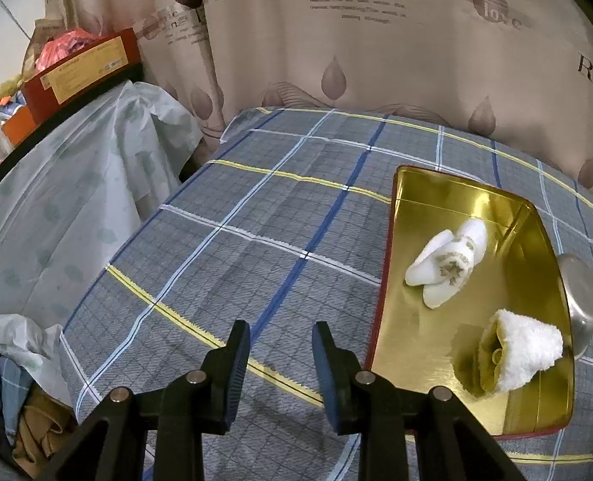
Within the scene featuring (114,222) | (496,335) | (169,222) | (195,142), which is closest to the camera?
(496,335)

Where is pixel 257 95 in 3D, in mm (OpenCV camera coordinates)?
(-79, -317, 498)

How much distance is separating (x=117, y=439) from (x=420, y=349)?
198mm

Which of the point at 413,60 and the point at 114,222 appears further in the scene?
the point at 114,222

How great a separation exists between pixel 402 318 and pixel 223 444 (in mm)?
167

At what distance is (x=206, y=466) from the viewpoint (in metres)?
0.12

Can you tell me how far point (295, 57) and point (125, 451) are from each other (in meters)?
0.58

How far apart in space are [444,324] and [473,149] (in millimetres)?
328

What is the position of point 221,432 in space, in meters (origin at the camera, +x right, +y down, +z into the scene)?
(-0.022, 0.057, 0.059)

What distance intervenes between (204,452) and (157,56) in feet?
2.72

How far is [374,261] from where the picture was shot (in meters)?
0.23

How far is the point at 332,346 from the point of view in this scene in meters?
0.10

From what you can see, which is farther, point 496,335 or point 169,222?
point 169,222

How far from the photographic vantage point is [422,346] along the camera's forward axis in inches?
6.82

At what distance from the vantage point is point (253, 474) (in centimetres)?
11.9

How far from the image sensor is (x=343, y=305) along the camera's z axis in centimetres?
20.4

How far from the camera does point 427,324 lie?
0.18 meters

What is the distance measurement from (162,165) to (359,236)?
2.202 feet

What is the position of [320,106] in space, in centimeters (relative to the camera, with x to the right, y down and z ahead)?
(5.3, -28.2, 49.3)

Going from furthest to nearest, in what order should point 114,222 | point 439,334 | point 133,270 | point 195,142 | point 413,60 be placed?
point 195,142
point 114,222
point 413,60
point 133,270
point 439,334

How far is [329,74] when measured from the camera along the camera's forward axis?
0.43 meters

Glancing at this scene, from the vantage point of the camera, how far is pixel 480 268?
0.687 ft

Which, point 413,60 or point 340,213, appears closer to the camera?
point 340,213
